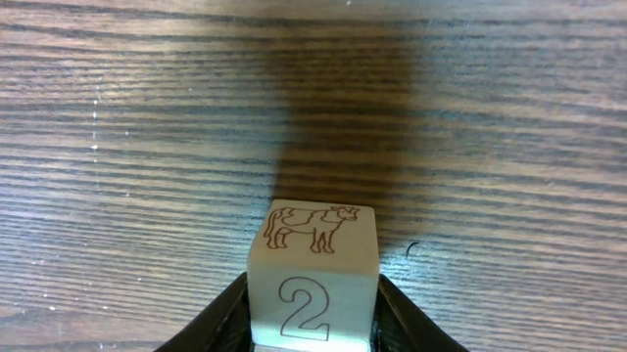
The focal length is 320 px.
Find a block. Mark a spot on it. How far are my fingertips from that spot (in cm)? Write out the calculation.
Where the fingertips would meet: pixel (310, 291), depth ≈ 9.5 cm
Block: pixel (314, 249), depth ≈ 7.6 cm
Forward = object depth - fingertip depth = 7.6 - 9.5 = -1.9 cm
Right of the fingertips ≈ 0.1 cm
Down from the fingertips ≈ -1.7 cm
Straight-line distance = √(forward² + right² + down²) = √((-1.9)² + 0.1² + (-1.7)²) = 2.6 cm
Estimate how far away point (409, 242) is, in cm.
10.0
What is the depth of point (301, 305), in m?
0.075
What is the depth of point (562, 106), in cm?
7.8
